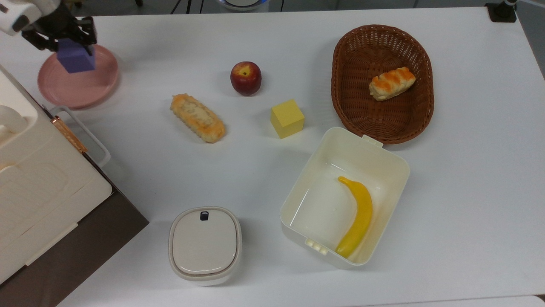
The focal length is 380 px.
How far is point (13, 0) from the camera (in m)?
0.638
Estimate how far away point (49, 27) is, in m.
0.722
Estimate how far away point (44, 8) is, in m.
0.673
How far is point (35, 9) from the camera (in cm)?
66.2
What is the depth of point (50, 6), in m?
0.680
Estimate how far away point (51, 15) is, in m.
0.703
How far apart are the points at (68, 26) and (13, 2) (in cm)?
12.4
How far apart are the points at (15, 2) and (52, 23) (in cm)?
7.6
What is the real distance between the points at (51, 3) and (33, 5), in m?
0.032
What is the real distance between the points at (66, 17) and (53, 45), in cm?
10.4
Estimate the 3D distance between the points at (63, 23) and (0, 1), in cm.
10.6
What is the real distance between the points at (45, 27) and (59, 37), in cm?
7.4
